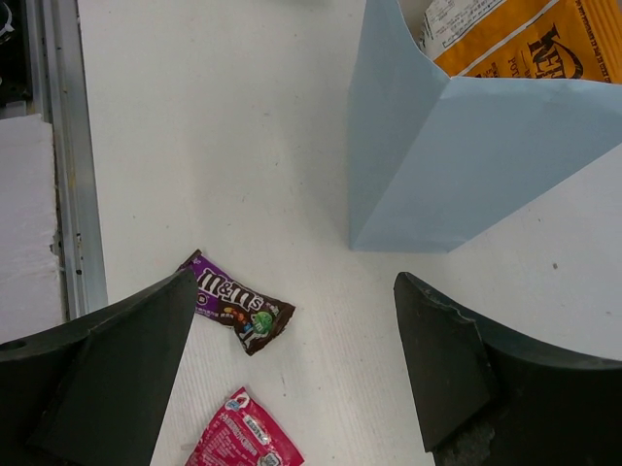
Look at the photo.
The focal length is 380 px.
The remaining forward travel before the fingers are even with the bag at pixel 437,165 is 100 millimetres.
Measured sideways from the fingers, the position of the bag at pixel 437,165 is 83 millimetres right.
